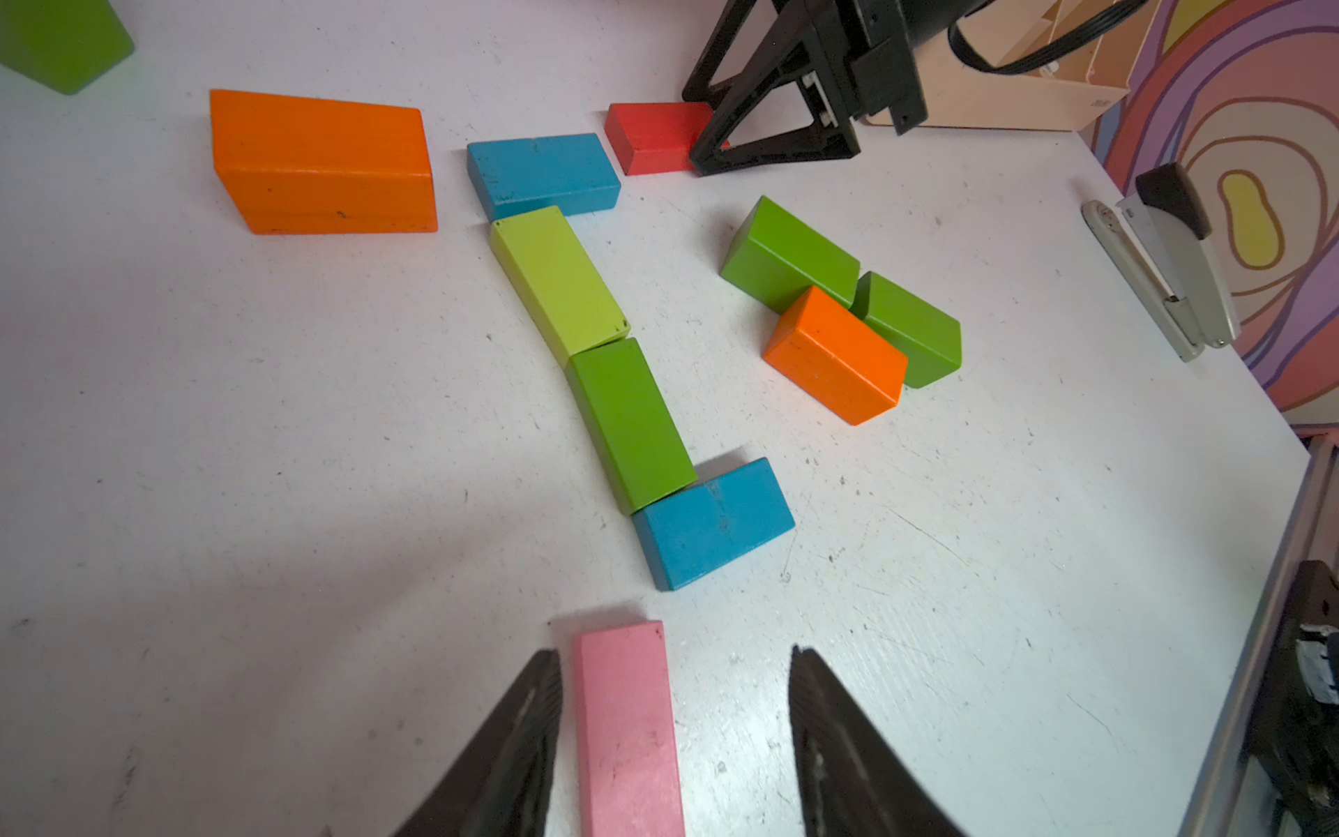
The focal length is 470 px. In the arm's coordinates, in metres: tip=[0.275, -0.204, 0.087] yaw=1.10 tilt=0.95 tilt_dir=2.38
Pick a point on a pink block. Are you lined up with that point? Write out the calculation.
Pink block: at (625, 713)
Spot straight below the gripper: (598, 662)
Error right in the picture ≈ 0.010 m
Error up in the picture ≈ -0.014 m
Picture right, in the arm's axes = (cos(yaw), sin(yaw)) = (cos(1.10), sin(1.10)) = (0.454, 0.891)
Picture up, in the arm's axes = (-sin(yaw), cos(yaw)) = (-0.891, 0.454)
Move = error right × picture right + error up × picture up = 0.010 × (0.454, 0.891) + (-0.014) × (-0.891, 0.454) = (0.017, 0.003) m
New position = tip + move = (0.275, -0.204) + (0.017, 0.003) = (0.292, -0.201) m
Length of the move = √(0.017² + 0.003²) = 0.017 m
Lined up (within 0.02 m)? 0.017 < 0.02, so yes
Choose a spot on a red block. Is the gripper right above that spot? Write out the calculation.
Red block: at (653, 134)
Spot straight below the gripper: (598, 662)
Error right in the picture ≈ 0.011 m
Error up in the picture ≈ 0.219 m
Picture right, in the arm's axes = (cos(yaw), sin(yaw)) = (cos(1.10), sin(1.10)) = (0.454, 0.891)
Picture up, in the arm's axes = (-sin(yaw), cos(yaw)) = (-0.891, 0.454)
Move = error right × picture right + error up × picture up = 0.011 × (0.454, 0.891) + 0.219 × (-0.891, 0.454) = (-0.190, 0.109) m
New position = tip + move = (0.275, -0.204) + (-0.190, 0.109) = (0.085, -0.095) m
Length of the move = √((-0.190)² + 0.109²) = 0.219 m
Lined up (within 0.02 m)? 0.219 ≥ 0.02, so no
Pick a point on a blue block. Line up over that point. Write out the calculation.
Blue block: at (713, 521)
Spot straight below the gripper: (598, 662)
Error right in the picture ≈ 0.042 m
Error up in the picture ≈ 0.044 m
Picture right, in the arm's axes = (cos(yaw), sin(yaw)) = (cos(1.10), sin(1.10)) = (0.454, 0.891)
Picture up, in the arm's axes = (-sin(yaw), cos(yaw)) = (-0.891, 0.454)
Move = error right × picture right + error up × picture up = 0.042 × (0.454, 0.891) + 0.044 × (-0.891, 0.454) = (-0.020, 0.057) m
New position = tip + move = (0.275, -0.204) + (-0.020, 0.057) = (0.255, -0.147) m
Length of the move = √((-0.020)² + 0.057²) = 0.060 m
Lined up before moving (within 0.02 m)? 0.060 ≥ 0.02, so no
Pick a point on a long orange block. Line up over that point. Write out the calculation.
Long orange block: at (323, 167)
Spot straight below the gripper: (598, 662)
Error right in the picture ≈ -0.104 m
Error up in the picture ≈ 0.136 m
Picture right, in the arm's axes = (cos(yaw), sin(yaw)) = (cos(1.10), sin(1.10)) = (0.454, 0.891)
Picture up, in the arm's axes = (-sin(yaw), cos(yaw)) = (-0.891, 0.454)
Move = error right × picture right + error up × picture up = -0.104 × (0.454, 0.891) + 0.136 × (-0.891, 0.454) = (-0.168, -0.031) m
New position = tip + move = (0.275, -0.204) + (-0.168, -0.031) = (0.107, -0.235) m
Length of the move = √((-0.168)² + (-0.031)²) = 0.171 m
Lined up before moving (within 0.02 m)? 0.171 ≥ 0.02, so no
